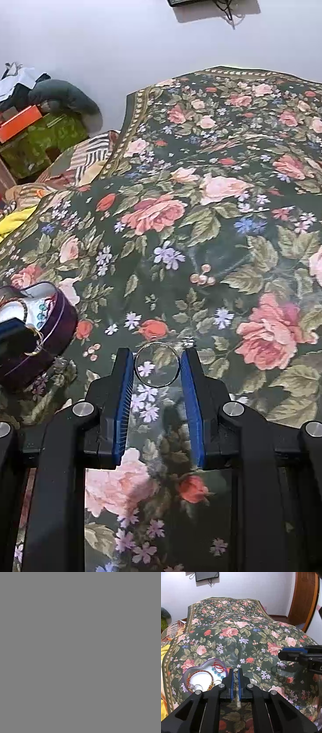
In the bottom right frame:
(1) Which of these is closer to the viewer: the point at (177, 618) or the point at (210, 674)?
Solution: The point at (210, 674).
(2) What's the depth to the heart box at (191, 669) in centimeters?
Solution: ~14.1 cm.
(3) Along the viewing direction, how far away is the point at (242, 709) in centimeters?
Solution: ~12.3 cm.
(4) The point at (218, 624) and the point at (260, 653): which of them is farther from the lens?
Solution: The point at (218, 624).
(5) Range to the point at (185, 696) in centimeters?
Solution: ~11.9 cm.
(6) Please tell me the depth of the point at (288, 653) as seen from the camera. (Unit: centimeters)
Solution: ~11.7 cm.
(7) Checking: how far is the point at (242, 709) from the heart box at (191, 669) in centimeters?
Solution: ~14.0 cm.
